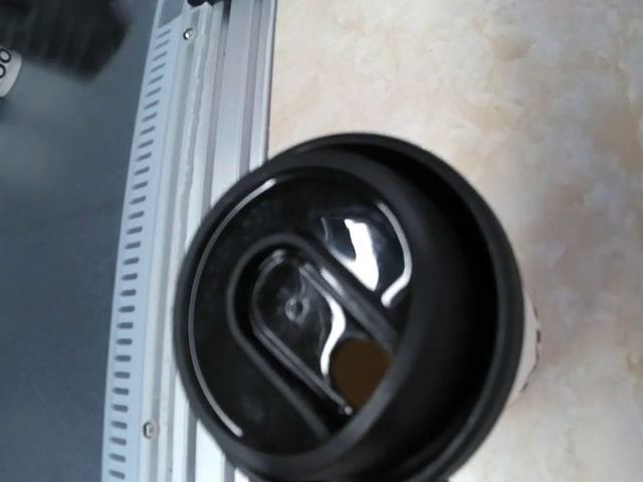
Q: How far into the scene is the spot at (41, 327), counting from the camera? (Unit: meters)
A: 0.390
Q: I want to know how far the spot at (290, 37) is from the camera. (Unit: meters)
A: 0.305
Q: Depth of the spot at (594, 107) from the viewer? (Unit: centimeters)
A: 19.5
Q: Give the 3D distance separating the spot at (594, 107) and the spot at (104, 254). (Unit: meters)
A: 0.323
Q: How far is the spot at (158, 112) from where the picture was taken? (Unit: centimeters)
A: 36.2
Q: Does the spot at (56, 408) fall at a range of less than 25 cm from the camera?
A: Nope
